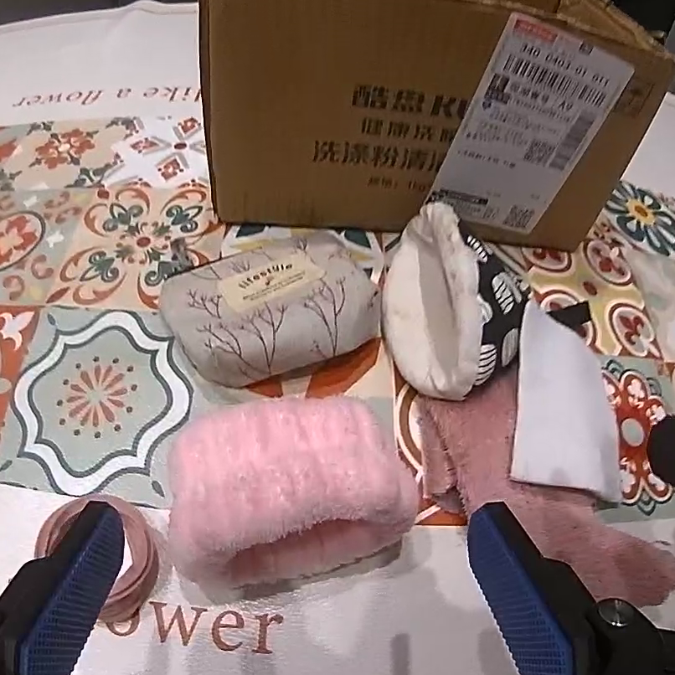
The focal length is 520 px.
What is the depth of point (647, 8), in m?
1.819
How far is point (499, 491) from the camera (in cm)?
19.3
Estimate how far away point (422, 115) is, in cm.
21.7
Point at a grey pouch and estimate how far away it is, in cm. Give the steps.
Position in the image: (280, 306)
Edge pixels: (179, 342), (366, 276)
Apparent size = sqrt((366 - 179)^2 + (342 - 276)^2) = 198 px
Actual size ≈ 9.0 cm
Distance = focal length * actual size / apparent size = 520 * 9.0 / 198 = 23.6 cm
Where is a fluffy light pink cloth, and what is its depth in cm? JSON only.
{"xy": [280, 488], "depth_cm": 15.2}
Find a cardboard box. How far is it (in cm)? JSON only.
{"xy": [336, 31], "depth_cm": 18.2}
